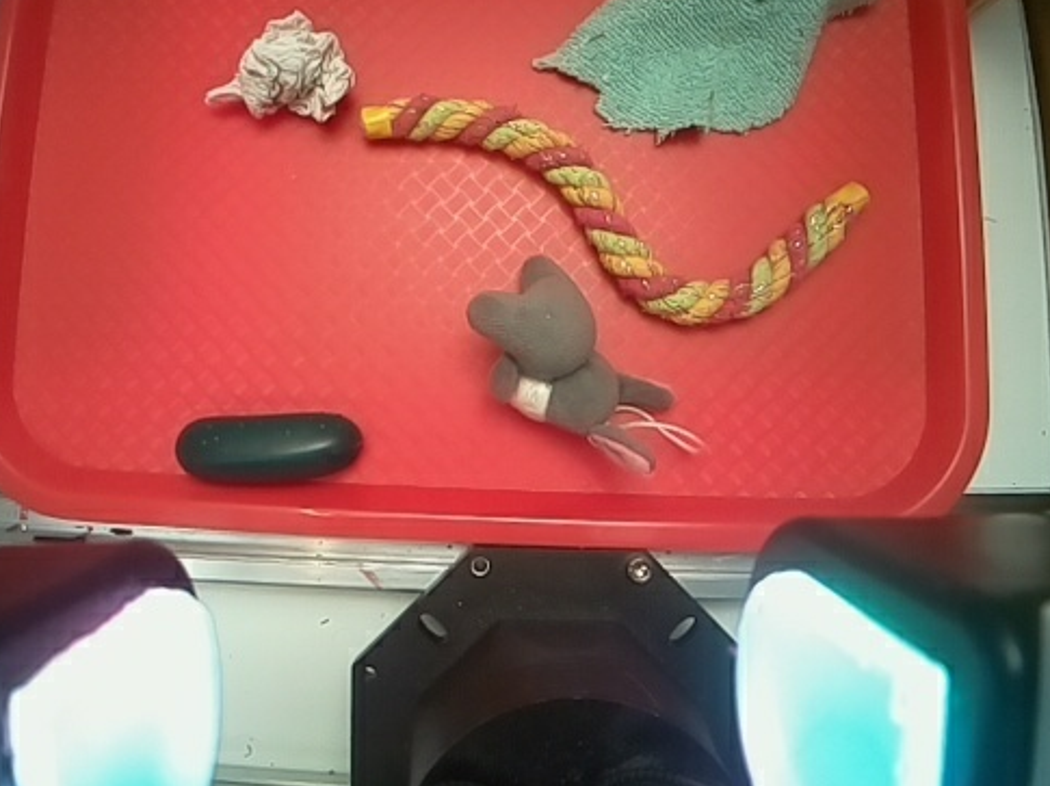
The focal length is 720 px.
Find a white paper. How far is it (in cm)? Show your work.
Location: (289, 72)
Edges: (257, 118), (331, 33)
Apparent size = sqrt((331 - 257)^2 + (118 - 33)^2) = 113 px
Real size: about 4.3 cm
Distance from the camera = focal length * real size / apparent size = 720 * 4.3 / 113 = 27.4 cm
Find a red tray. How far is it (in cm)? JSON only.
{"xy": [31, 273], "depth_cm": 28.0}
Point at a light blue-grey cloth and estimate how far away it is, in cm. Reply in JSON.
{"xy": [726, 16], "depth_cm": 26.8}
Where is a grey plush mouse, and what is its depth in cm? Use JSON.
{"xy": [550, 358], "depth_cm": 23.5}
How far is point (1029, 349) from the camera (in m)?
0.276
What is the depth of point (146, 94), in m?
0.285
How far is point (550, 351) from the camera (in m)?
0.234
